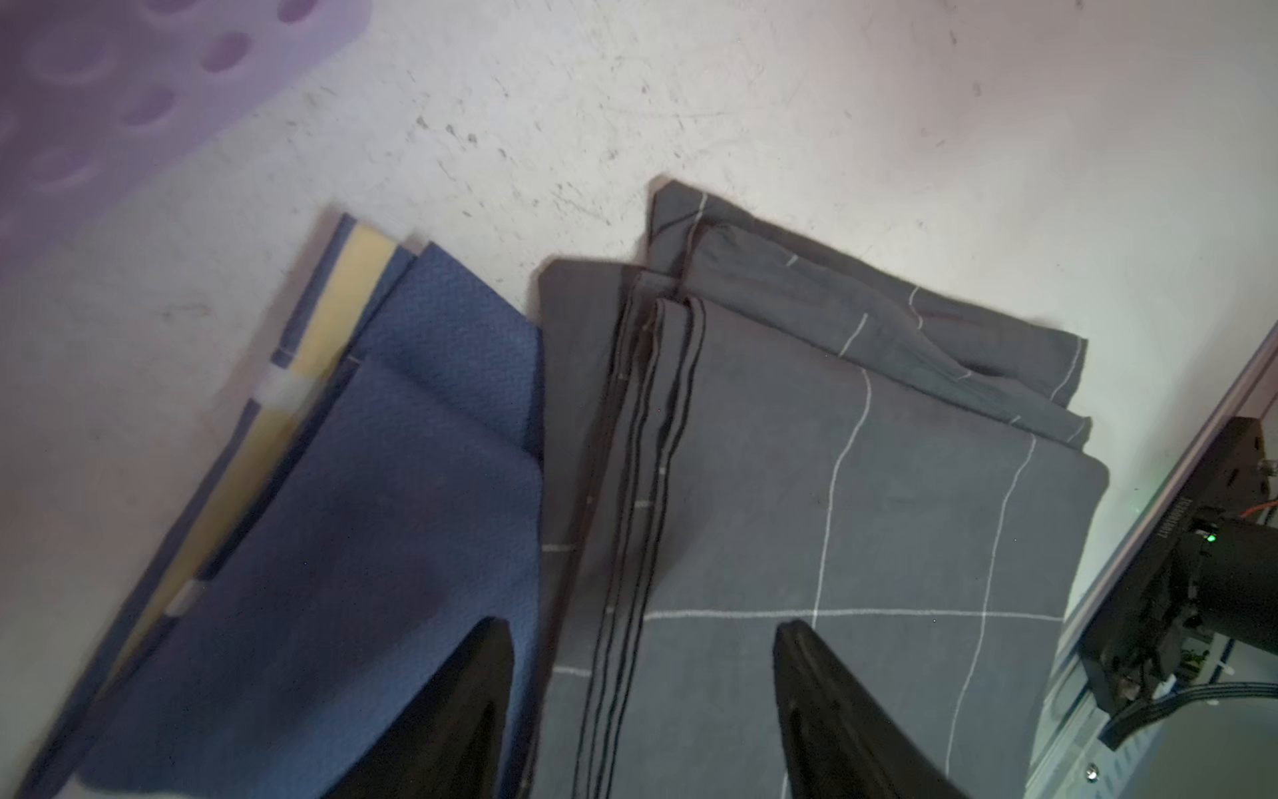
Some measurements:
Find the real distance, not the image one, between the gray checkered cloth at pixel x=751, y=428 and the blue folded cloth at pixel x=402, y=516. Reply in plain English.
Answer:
Close to 98 millimetres.
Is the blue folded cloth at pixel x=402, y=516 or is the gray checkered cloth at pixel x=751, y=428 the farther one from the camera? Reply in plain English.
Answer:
The farther one is the gray checkered cloth.
